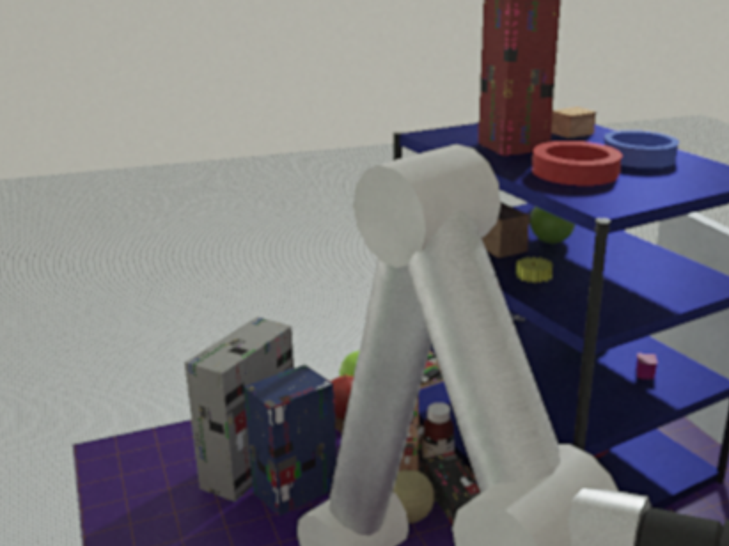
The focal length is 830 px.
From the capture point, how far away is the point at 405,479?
1.04 meters

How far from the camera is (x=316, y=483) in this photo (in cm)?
111.1

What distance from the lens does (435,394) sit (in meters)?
1.32

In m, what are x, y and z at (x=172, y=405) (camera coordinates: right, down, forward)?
(-0.634, 0.445, 2.856)

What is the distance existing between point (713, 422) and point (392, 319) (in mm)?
979

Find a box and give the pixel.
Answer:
(518,59)

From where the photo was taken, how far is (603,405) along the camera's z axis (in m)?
1.02

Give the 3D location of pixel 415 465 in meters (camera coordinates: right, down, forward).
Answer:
(0.070, 0.261, 1.114)

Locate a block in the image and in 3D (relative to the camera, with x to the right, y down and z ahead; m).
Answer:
(573, 121), at (0.287, -0.207, 1.117)

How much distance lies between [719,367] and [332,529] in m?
0.86

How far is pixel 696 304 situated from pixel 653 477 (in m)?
0.28

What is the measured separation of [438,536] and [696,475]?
37.3cm

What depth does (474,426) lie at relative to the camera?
22.48 inches

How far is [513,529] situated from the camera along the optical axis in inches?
20.23

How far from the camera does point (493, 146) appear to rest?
1060mm

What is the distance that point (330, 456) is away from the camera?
3.649 feet
